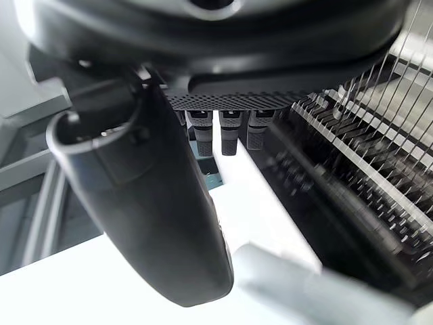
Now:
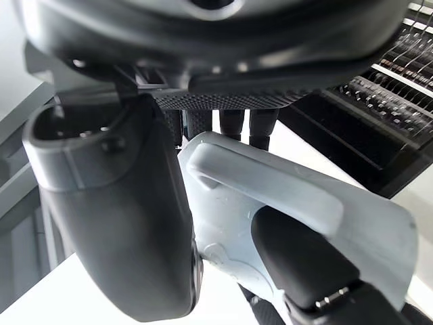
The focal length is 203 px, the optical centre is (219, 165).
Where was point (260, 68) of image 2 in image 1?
on the gripper
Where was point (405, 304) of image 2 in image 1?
out of view
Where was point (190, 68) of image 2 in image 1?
on the gripper
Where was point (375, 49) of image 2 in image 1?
on the gripper
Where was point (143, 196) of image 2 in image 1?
on the gripper
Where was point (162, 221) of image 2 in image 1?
on the gripper
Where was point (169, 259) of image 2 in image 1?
on the gripper
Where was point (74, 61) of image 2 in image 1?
on the gripper
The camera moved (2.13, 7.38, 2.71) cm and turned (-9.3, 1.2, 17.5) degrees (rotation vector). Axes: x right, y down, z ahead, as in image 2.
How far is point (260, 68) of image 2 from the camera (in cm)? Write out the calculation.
Match in image 1: it moves with the camera, so can't triangulate
Estimated depth: about 5.0 cm
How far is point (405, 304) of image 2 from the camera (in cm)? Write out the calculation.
Match in image 1: out of view, so can't triangulate
Estimated depth: about 7.8 cm
